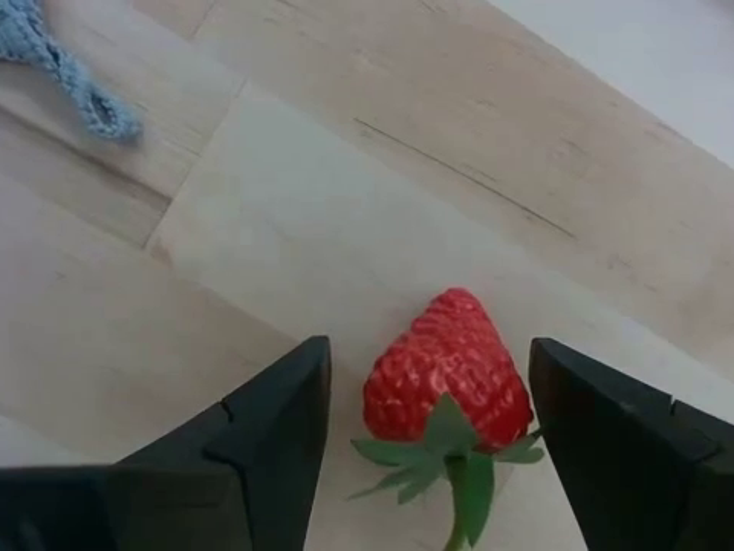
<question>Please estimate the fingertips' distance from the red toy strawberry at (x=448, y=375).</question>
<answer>14 millimetres</answer>
